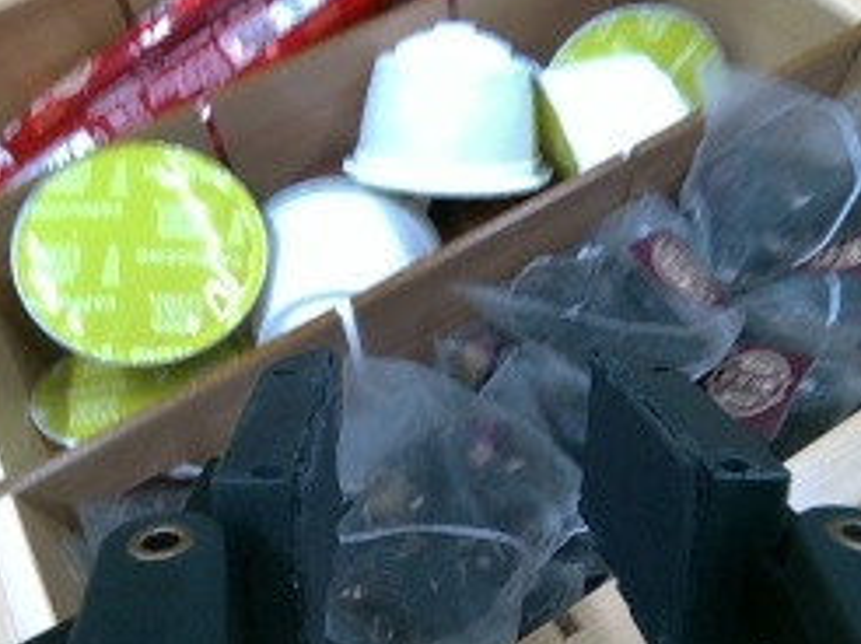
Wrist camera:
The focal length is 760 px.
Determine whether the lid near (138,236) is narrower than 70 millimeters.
Yes.
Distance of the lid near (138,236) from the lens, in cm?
About 16.4 centimeters from the camera.
